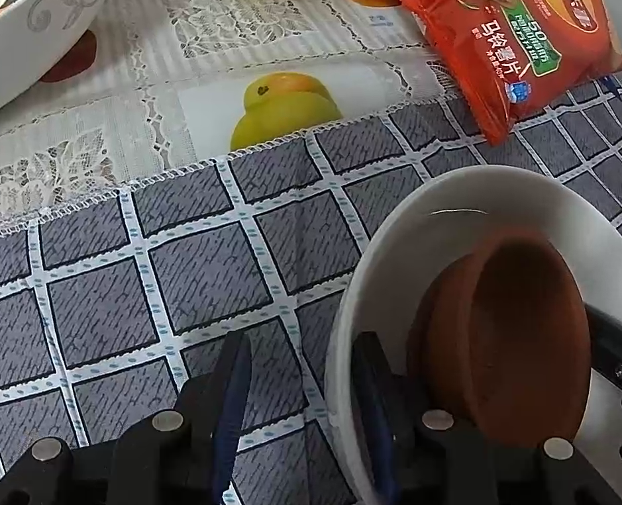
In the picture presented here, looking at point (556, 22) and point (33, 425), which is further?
point (556, 22)

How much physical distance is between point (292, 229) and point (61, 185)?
0.10 m

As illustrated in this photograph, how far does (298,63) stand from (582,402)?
0.644 feet

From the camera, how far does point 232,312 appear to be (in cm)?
14.1

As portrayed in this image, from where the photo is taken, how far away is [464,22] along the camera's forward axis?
169 mm

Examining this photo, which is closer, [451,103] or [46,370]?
[46,370]

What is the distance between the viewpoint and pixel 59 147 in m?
0.15

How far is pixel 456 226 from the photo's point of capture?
121 mm

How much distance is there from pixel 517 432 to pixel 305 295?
8.8 cm

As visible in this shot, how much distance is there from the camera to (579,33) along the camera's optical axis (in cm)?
18.5

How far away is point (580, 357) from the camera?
0.358 feet

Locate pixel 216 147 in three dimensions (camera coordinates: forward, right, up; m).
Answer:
(0.164, -0.040, 0.044)

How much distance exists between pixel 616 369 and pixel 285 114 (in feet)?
0.54

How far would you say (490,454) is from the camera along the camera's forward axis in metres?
0.07

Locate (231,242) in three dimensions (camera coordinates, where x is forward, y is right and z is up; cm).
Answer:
(15.0, -3.0, 0.4)

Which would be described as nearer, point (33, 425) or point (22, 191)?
point (33, 425)

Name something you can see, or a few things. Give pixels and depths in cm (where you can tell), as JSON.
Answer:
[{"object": "grey checked cloth", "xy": [109, 310], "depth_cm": 13.3}, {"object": "lace cloth", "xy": [76, 151]}, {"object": "round terracotta-brown dish", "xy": [520, 350], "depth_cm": 11.8}]

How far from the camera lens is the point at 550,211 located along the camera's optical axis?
12.1 centimetres
